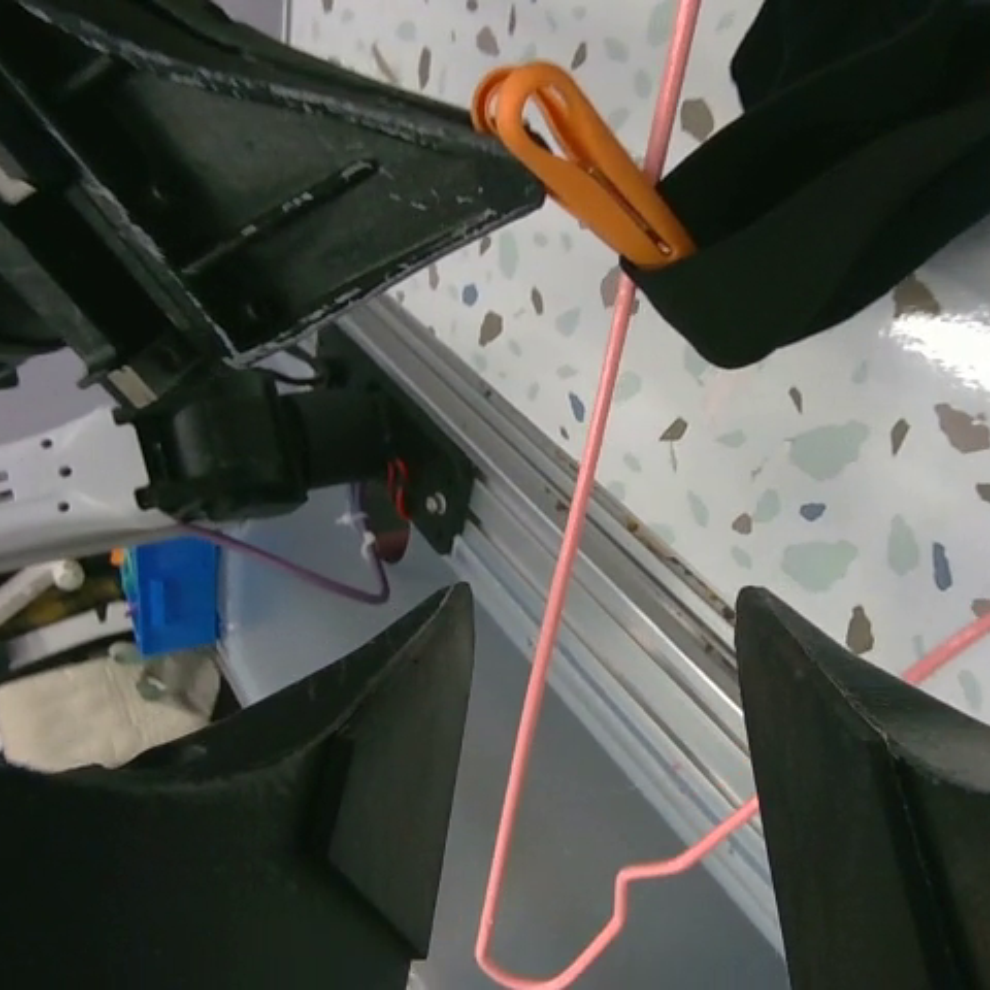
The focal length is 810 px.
Give the distance from the end effector fingertips to the black cloth @ (784,238). Give it in centimeters.
9.3 cm.
